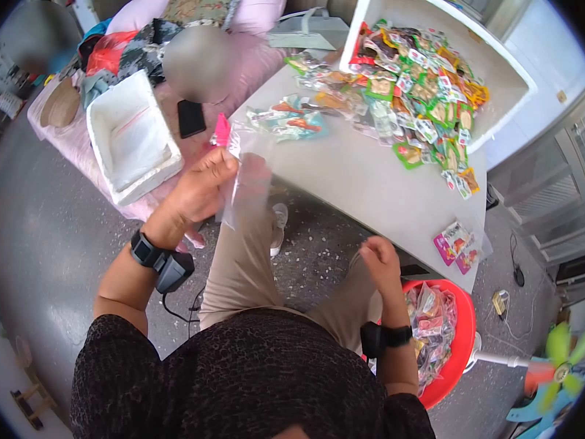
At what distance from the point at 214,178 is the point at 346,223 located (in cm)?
79.8

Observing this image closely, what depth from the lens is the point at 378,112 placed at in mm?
517

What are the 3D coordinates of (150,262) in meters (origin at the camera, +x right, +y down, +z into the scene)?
(-0.186, 0.056, 0.248)

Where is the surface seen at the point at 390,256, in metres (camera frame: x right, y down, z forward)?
(0.171, 0.064, 0.359)

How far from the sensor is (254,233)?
0.471 m

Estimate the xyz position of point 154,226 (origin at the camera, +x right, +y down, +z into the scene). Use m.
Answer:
(-0.172, 0.008, 0.241)

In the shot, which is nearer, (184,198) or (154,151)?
(184,198)

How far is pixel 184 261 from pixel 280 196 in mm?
700

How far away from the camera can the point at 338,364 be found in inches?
9.25

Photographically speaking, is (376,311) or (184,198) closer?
(184,198)

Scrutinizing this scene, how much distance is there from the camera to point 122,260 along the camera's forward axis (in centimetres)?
23.3

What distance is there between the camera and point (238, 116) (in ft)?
1.643

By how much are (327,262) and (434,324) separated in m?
0.559

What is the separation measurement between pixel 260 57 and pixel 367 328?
87.0 cm

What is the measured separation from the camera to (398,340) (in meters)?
0.321

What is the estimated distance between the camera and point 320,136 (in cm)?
50.5

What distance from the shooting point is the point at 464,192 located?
514 mm

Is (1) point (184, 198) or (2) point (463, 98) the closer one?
(1) point (184, 198)

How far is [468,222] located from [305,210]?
0.641 m

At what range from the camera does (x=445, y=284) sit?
31.12 inches

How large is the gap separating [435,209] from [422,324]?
54.8 centimetres
